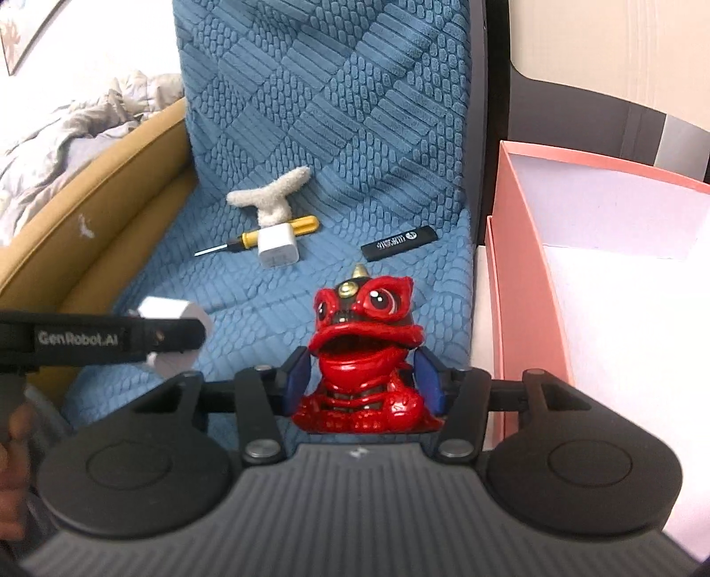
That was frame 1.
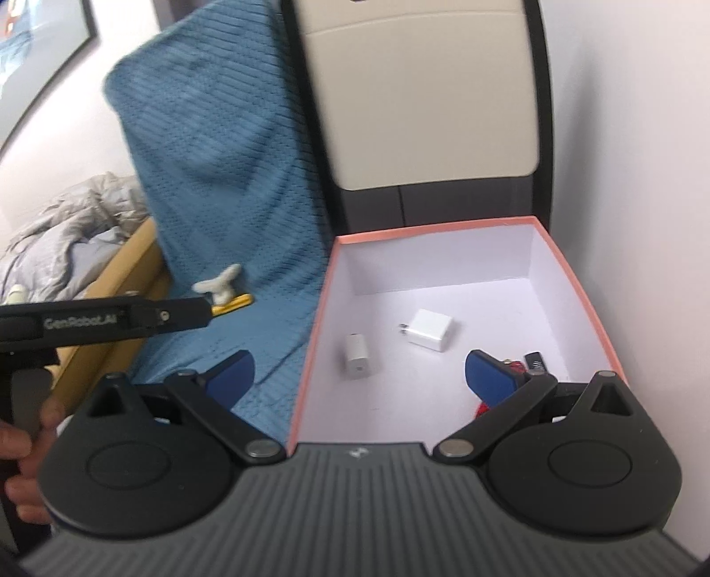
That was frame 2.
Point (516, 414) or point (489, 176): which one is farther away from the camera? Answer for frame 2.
point (489, 176)
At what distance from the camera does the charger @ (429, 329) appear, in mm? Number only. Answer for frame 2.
430
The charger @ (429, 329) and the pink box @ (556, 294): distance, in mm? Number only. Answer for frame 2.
183
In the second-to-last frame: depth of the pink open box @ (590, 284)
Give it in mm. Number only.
279
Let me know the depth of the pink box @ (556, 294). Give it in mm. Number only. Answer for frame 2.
386
